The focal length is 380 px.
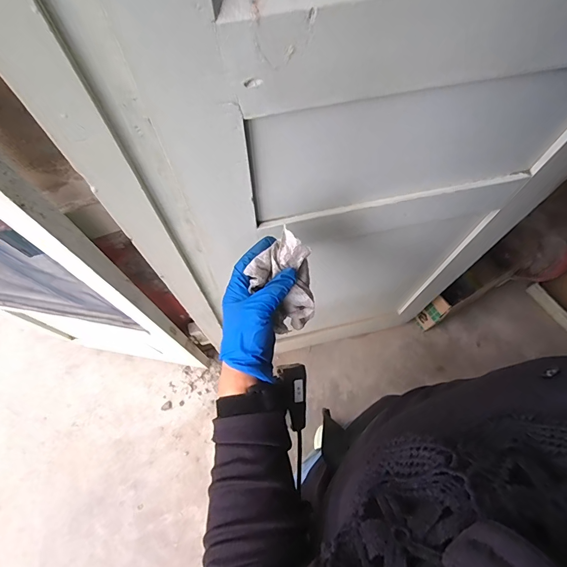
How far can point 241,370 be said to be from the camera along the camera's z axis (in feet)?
1.270

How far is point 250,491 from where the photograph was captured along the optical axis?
34.1 cm

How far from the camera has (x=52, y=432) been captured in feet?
4.697

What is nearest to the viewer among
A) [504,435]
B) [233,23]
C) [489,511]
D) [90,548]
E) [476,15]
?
[489,511]

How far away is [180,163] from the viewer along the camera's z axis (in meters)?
0.379

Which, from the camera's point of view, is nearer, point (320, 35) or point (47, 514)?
point (320, 35)

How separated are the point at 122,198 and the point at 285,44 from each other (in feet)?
0.858

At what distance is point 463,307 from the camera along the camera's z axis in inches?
59.98

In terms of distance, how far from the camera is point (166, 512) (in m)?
1.304

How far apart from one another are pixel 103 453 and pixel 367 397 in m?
0.998

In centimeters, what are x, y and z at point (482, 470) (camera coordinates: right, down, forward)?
(9.8, 9.2, 18.6)

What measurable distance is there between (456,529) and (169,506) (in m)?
1.404

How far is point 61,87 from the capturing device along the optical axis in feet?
1.005

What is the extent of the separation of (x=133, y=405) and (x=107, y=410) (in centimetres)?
10.3

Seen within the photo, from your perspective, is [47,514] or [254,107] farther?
[47,514]

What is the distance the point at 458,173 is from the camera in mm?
544

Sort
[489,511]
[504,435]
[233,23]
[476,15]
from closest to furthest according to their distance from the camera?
1. [489,511]
2. [504,435]
3. [233,23]
4. [476,15]

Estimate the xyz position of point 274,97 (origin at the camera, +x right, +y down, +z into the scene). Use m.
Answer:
(-0.008, -0.162, 0.329)

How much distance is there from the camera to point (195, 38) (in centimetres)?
26.9

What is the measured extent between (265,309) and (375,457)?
196 mm

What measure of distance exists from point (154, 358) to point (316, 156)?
3.943 feet

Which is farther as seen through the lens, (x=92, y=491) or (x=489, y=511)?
(x=92, y=491)

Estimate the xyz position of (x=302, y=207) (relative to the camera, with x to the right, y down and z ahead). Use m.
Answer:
(0.027, -0.107, 0.532)
